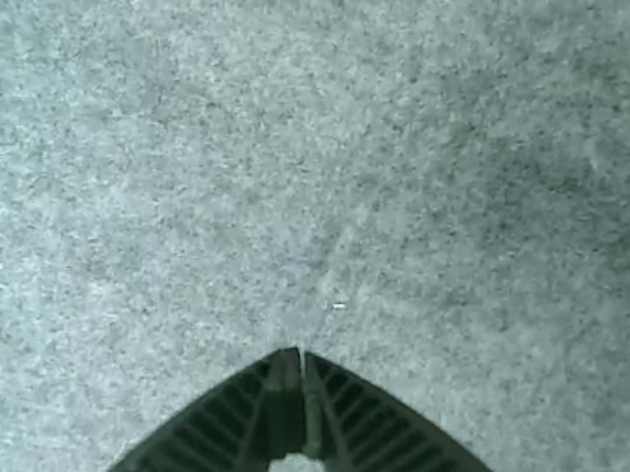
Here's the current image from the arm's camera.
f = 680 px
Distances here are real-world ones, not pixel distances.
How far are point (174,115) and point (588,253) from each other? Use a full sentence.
The actual distance between point (174,115) and point (588,253) is close to 119 mm.
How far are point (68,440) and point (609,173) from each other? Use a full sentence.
The actual distance between point (68,440) and point (609,173) is close to 170 mm.
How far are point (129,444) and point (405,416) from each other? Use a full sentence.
The actual distance between point (129,444) and point (405,416) is close to 119 mm.
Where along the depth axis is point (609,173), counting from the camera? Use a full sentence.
The distance between the camera and point (609,173) comes out to 183 mm.
